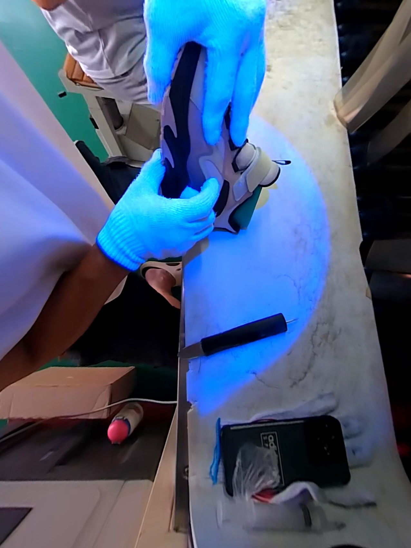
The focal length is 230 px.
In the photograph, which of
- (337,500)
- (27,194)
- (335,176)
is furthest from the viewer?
(335,176)

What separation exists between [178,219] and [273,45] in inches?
18.57

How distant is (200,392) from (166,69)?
1.277ft

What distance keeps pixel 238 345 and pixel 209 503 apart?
193 millimetres

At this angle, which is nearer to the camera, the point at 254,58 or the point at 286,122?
the point at 254,58

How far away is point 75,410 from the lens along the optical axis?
2.396ft

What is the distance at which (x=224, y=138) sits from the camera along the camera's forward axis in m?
0.277

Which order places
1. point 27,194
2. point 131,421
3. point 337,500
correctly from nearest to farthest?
point 27,194 → point 337,500 → point 131,421

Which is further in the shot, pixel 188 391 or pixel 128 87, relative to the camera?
pixel 128 87

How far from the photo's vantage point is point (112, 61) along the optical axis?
23.86 inches

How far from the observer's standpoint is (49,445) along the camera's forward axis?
69.4cm

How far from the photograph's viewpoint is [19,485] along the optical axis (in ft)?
1.620

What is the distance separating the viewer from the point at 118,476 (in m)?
0.552

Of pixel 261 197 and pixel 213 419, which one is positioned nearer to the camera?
pixel 213 419

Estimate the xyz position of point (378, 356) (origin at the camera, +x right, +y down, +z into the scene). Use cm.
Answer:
(26.4, 12.5, 35.4)

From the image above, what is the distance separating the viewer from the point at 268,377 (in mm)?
349

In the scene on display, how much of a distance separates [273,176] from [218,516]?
1.404 ft

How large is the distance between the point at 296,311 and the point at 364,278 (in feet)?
0.402

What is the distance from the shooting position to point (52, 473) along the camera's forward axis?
54.7 centimetres

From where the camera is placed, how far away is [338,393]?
340 millimetres

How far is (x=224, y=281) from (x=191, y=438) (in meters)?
0.236

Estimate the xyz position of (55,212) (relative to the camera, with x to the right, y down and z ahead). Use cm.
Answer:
(-16.6, -6.9, 25.7)

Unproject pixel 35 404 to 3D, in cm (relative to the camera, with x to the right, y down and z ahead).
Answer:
(-54.1, 41.6, 74.0)
